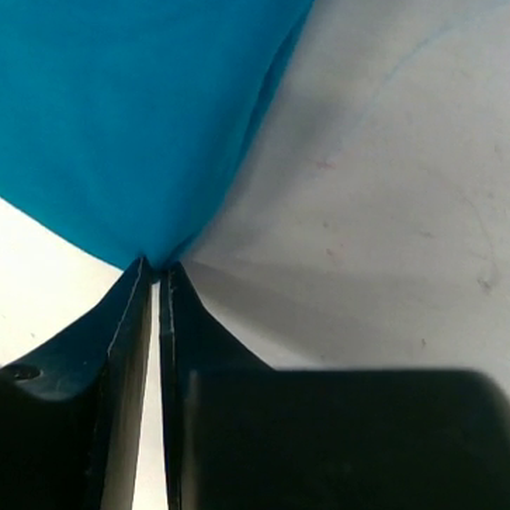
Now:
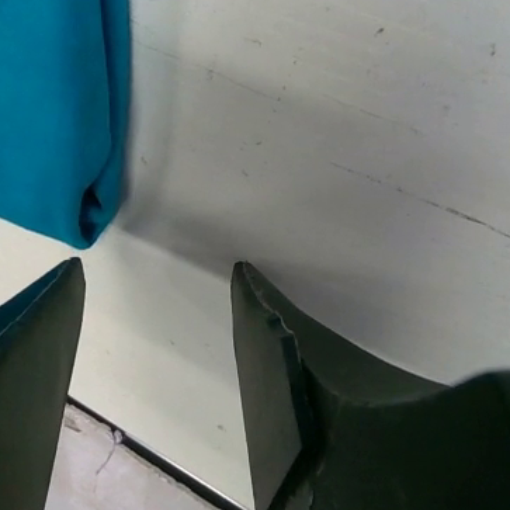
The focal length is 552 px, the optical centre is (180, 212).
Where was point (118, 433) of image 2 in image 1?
out of view
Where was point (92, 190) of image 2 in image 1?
moved
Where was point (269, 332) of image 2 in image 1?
on the gripper
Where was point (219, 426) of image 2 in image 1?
out of view
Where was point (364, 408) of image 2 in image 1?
on the gripper
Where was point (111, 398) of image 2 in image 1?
out of view
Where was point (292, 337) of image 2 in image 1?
on the gripper
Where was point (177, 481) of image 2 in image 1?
out of view
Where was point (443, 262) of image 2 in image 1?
out of view
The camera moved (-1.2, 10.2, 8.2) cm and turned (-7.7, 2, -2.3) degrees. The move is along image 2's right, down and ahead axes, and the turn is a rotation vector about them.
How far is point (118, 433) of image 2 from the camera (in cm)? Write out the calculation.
In image 1: out of view, so can't triangulate
Estimated depth ≈ 23.2 cm
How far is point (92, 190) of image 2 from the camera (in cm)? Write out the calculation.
In image 1: it moved, so can't triangulate
Estimated depth ≈ 15.2 cm
